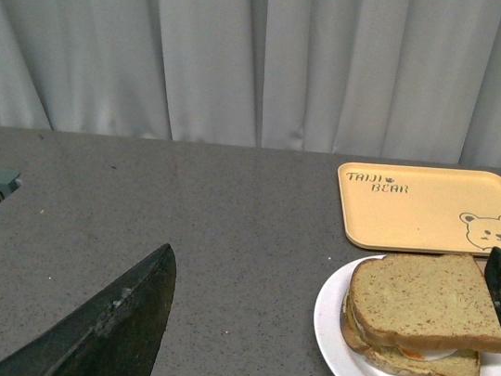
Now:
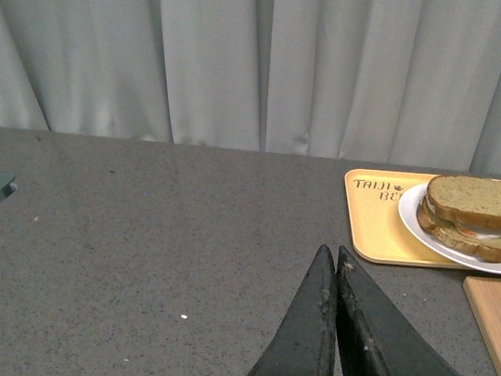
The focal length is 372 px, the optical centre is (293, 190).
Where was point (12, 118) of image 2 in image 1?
[16, 117]
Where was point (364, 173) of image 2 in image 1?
[356, 166]
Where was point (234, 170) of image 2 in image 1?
[231, 165]
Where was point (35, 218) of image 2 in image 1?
[41, 211]
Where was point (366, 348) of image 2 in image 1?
on the gripper
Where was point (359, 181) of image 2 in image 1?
[352, 174]
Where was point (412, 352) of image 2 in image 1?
on the gripper
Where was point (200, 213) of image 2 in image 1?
[199, 204]
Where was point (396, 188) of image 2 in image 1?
[387, 180]
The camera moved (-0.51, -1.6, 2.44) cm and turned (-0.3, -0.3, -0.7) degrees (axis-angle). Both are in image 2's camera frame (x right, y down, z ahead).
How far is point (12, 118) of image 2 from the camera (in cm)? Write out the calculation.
In image 1: (16, 117)
Lens distortion: small
With the camera's turn undone = (16, 117) rotated by (0.3, 0.3, 0.7) degrees = (20, 112)
Parallax in x = 20 - 12 = 8 px, too small to triangulate
Depth by eye ≈ 72.4 cm
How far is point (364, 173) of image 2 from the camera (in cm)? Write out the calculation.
In image 1: (356, 166)
Lens distortion: small
With the camera's turn undone = (356, 166) rotated by (0.3, 0.3, 0.7) degrees = (358, 165)
Parallax in y = 165 - 173 = -8 px, too small to triangulate
Depth by eye ≈ 67.0 cm
